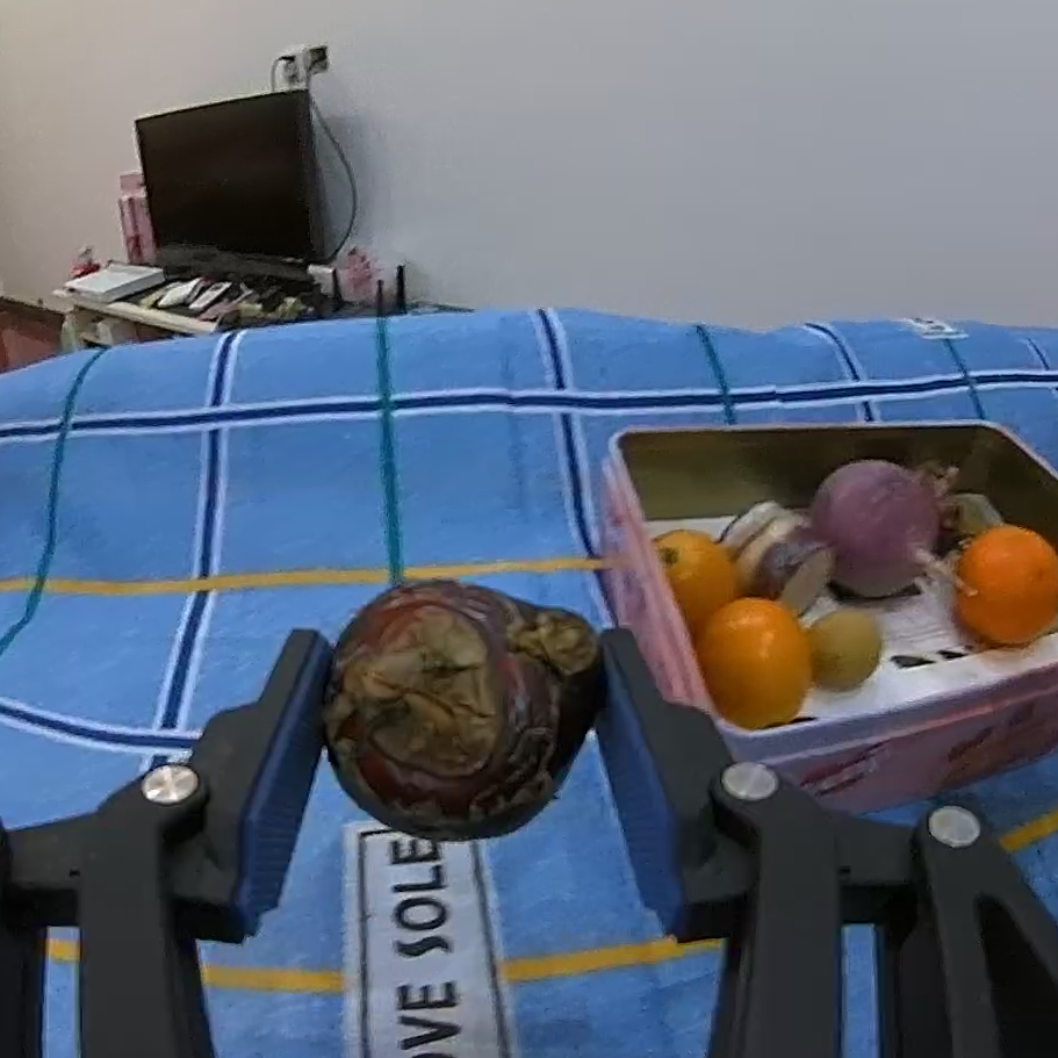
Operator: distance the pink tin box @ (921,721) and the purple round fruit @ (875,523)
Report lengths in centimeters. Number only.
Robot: 9.3
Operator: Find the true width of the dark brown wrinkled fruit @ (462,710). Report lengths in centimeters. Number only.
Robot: 4.0
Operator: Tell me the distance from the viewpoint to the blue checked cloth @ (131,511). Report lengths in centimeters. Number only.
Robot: 29.1
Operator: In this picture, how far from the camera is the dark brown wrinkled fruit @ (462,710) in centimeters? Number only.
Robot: 9.9
